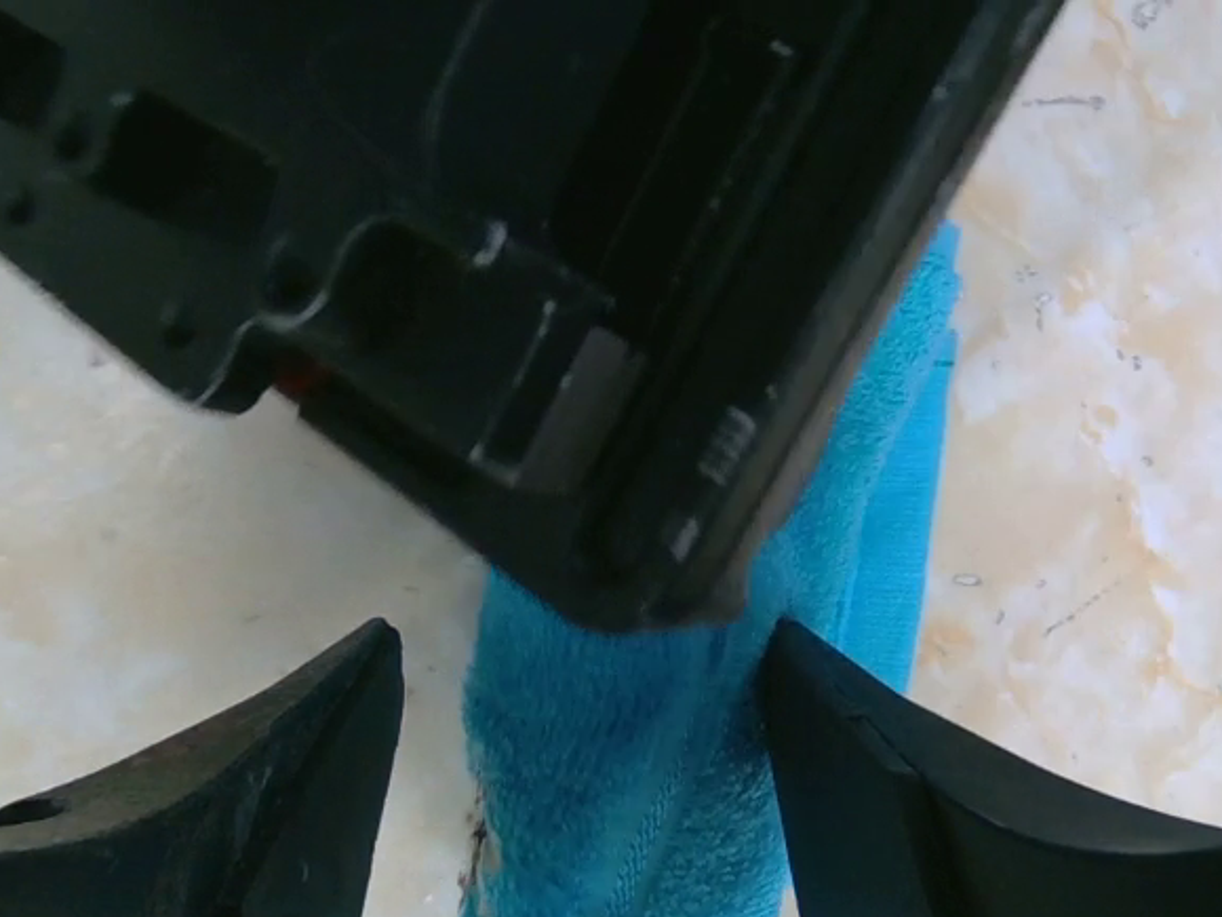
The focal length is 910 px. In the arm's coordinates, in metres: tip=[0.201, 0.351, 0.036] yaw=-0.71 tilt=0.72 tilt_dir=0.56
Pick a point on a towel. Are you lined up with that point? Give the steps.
Towel: pixel (631, 865)
Going straight down, the gripper lands at: (556, 600)
Error right in the picture ≈ 0.002 m
Error up in the picture ≈ -0.029 m
Picture right, in the arm's axes = (cos(yaw), sin(yaw)) = (cos(-0.71), sin(-0.71)) = (0.758, -0.652)
Picture up, in the arm's axes = (-sin(yaw), cos(yaw)) = (0.652, 0.758)
Move = error right * picture right + error up * picture up = 0.002 * (0.758, -0.652) + (-0.029) * (0.652, 0.758) = (-0.017, -0.023) m
Goal = tip + move = (0.201, 0.351) + (-0.017, -0.023) = (0.184, 0.328) m
Distance to move = sqrt((-0.017)^2 + (-0.023)^2) = 0.029 m
Lined up (within 0.02 m)? 0.029 >= 0.02, so no
